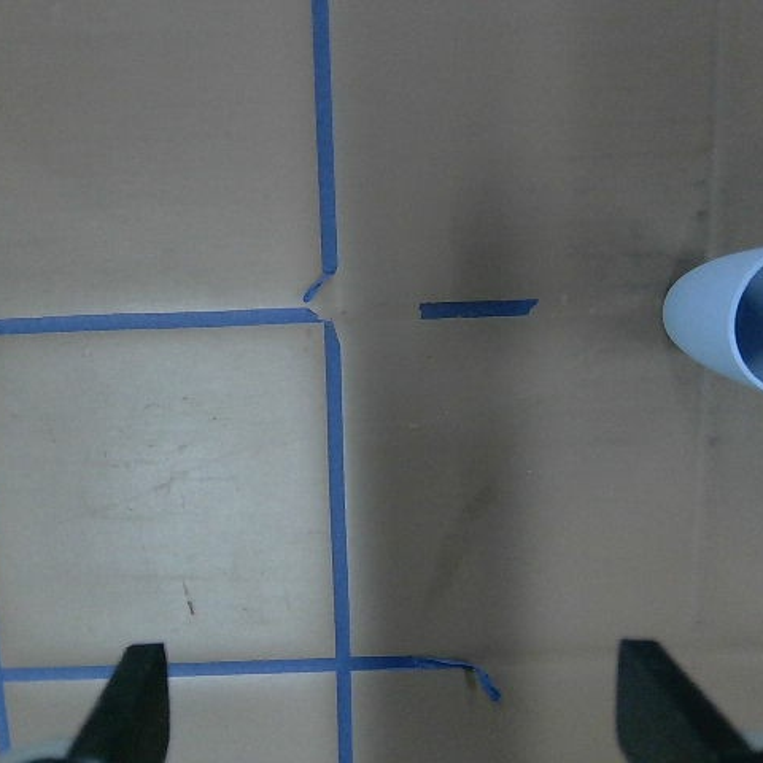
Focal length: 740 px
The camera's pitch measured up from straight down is 9°.
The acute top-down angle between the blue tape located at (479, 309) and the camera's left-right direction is 2°.
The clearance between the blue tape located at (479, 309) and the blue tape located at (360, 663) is 0.23 metres.
